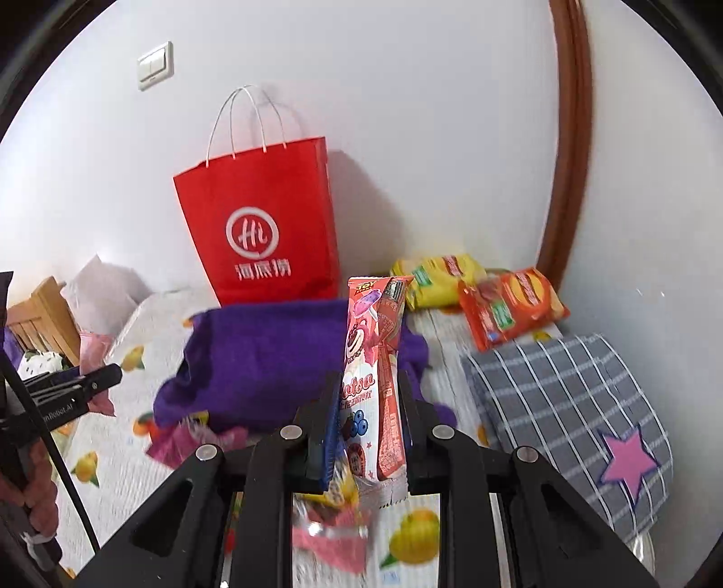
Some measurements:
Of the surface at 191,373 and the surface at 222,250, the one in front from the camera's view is the surface at 191,373.
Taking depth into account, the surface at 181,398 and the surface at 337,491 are 25.6 cm apart.
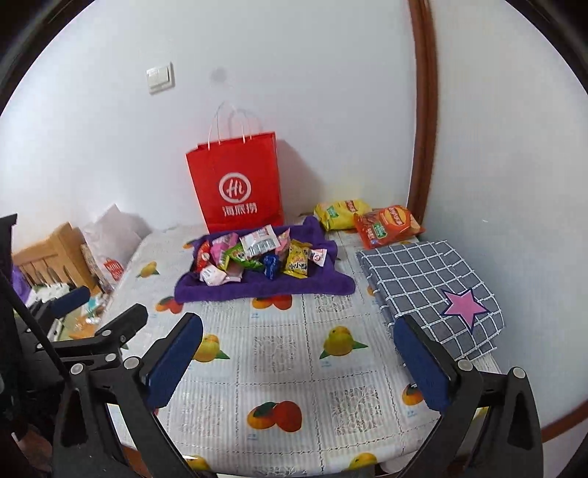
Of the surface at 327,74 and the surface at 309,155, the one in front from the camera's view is the surface at 327,74.
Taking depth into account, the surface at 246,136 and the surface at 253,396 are 62.4 cm apart.
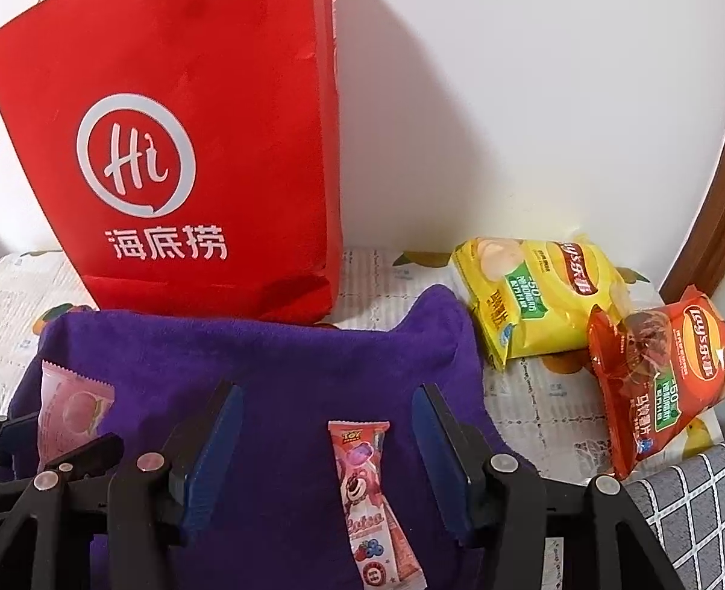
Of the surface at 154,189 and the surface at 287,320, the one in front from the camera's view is the surface at 154,189.
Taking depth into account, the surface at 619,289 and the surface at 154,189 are 37.7 cm apart.
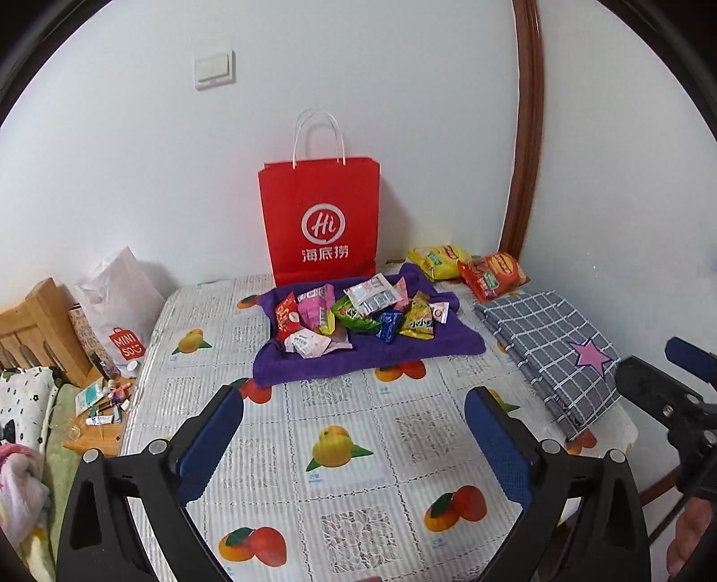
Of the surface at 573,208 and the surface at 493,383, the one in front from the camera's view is the surface at 493,383.
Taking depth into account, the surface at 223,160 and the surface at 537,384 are 75.5 cm apart.
